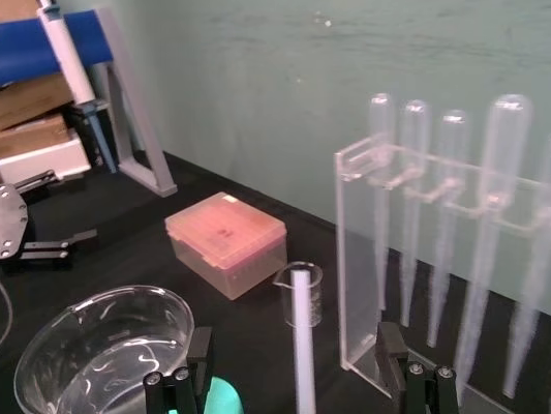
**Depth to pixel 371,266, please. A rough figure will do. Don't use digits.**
Twelve inches

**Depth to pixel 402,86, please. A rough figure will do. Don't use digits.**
Twenty-six inches

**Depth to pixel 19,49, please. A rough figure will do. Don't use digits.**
Nineteen inches

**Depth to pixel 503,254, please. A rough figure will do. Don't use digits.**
Twenty-five inches

